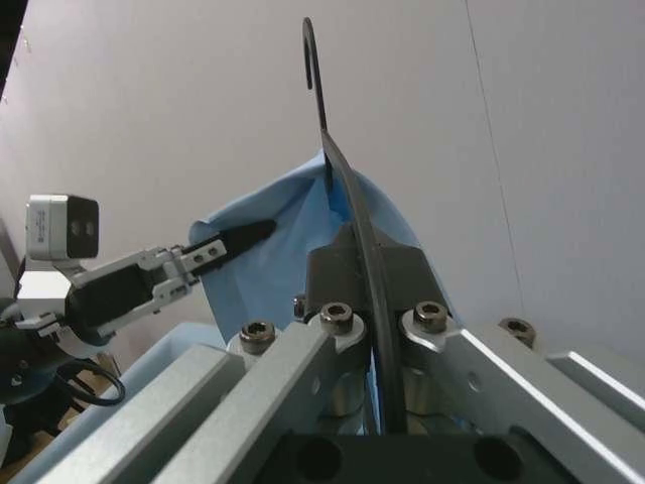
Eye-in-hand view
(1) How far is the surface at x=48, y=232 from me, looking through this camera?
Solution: Approx. 13.5 cm.
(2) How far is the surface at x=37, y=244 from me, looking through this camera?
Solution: Approx. 13.4 cm.
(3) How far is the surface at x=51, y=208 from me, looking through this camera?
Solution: Approx. 13.2 cm.
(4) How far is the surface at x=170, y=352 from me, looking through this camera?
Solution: Approx. 89.3 cm.
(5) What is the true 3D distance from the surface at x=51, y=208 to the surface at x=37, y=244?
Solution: Approx. 1.4 cm.
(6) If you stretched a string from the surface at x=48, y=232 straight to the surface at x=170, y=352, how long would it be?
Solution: Approx. 83.4 cm.
